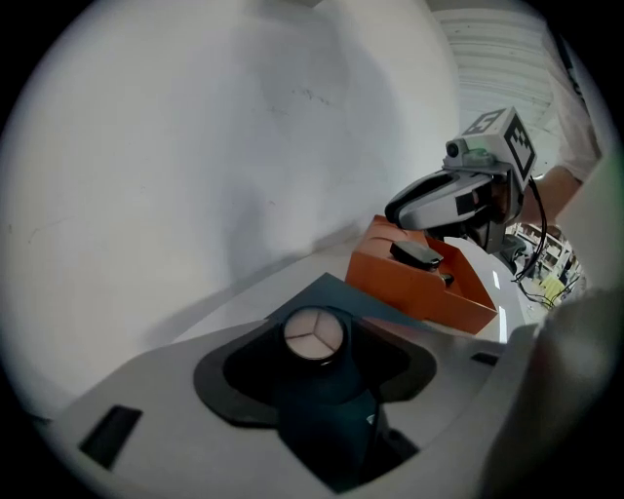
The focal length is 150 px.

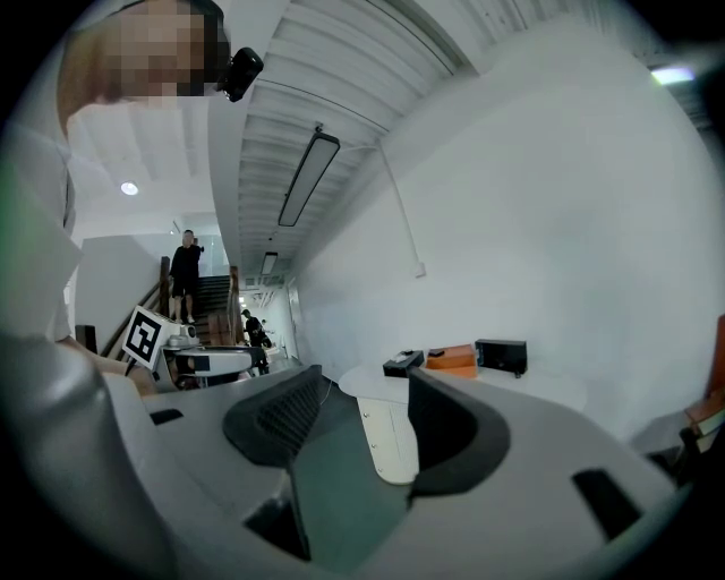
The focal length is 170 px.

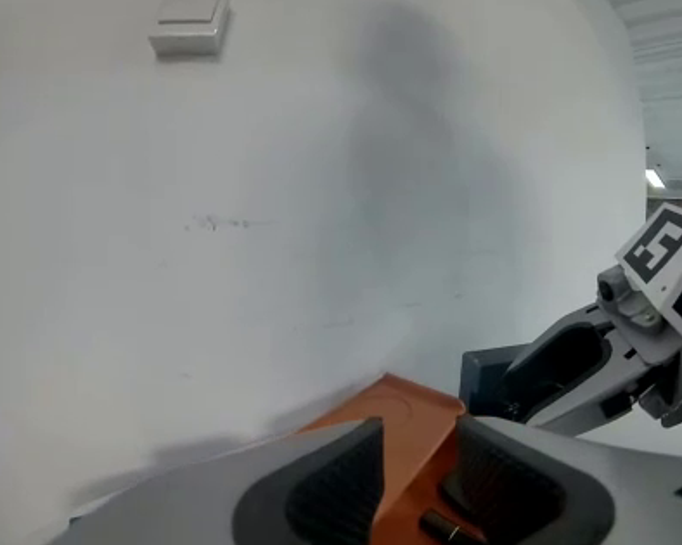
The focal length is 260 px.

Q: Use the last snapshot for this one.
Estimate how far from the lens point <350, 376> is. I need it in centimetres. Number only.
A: 40.4
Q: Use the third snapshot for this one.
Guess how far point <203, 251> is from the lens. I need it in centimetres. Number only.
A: 32.8
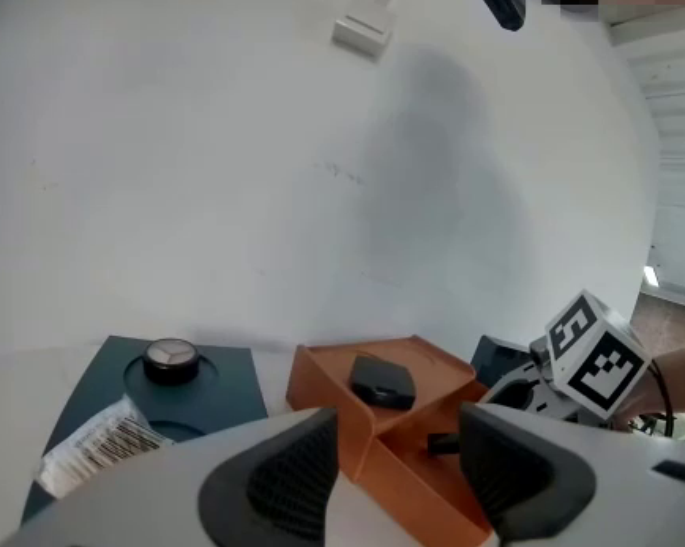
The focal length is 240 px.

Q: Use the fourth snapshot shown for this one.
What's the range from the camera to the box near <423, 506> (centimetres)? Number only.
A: 12.7
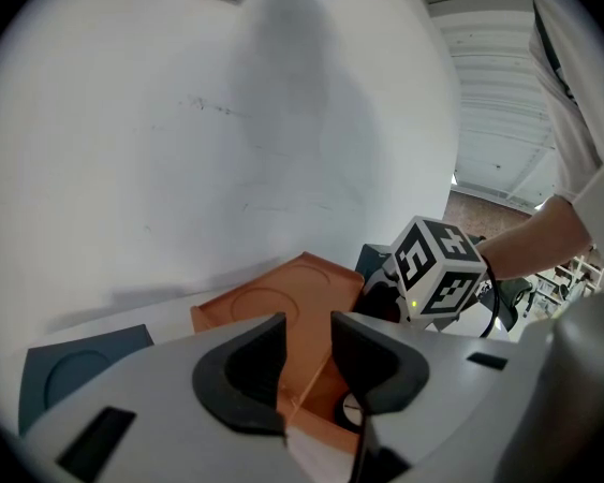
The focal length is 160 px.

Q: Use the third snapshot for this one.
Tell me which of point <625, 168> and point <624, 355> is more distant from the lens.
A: point <625, 168>
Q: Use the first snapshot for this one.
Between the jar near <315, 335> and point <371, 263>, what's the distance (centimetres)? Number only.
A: 13.8
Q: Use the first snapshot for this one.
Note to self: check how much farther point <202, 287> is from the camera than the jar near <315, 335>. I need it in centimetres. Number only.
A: 12.4
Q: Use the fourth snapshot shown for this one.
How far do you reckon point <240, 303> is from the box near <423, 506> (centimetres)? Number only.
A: 36.1
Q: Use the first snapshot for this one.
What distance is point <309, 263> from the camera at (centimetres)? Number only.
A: 30.8
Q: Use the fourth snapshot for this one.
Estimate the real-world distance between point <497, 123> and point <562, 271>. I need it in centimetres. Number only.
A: 48.9
